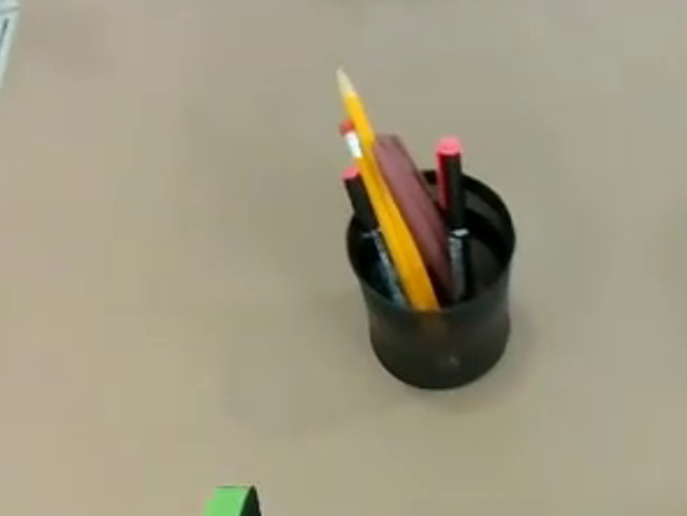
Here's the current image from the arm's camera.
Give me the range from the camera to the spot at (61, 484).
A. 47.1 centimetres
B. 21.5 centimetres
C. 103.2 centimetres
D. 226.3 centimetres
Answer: A
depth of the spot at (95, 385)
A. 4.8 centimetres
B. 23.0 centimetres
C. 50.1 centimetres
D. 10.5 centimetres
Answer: C
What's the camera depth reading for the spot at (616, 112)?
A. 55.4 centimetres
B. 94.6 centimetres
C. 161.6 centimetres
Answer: A
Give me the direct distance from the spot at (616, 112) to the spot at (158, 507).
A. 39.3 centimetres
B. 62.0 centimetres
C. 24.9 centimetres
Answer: A
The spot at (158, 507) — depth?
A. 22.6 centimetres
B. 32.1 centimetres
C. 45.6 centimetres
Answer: C
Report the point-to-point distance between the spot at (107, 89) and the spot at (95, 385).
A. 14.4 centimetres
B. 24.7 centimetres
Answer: B
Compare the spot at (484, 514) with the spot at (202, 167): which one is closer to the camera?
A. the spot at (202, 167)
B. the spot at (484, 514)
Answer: B
